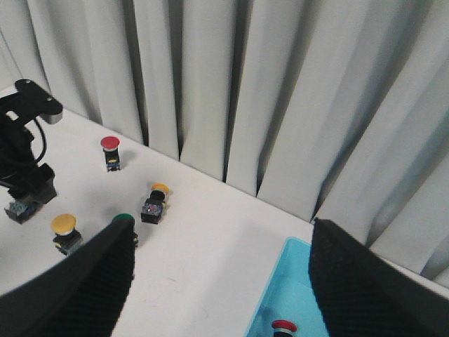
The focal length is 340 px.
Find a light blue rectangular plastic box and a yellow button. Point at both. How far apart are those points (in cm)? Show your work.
Light blue rectangular plastic box: at (287, 300), depth ≈ 59.2 cm
Yellow button: at (63, 224), depth ≈ 56.5 cm
Gap across the image ≈ 39.3 cm
Depth gap = 59.2 - 56.5 = 2.7 cm
Straight-line distance = √(gap across the image² + depth gap²) = √(39.3² + 2.7²) = 39.4 cm
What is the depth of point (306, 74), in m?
0.516
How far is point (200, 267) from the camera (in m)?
0.629
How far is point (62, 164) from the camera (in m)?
0.769
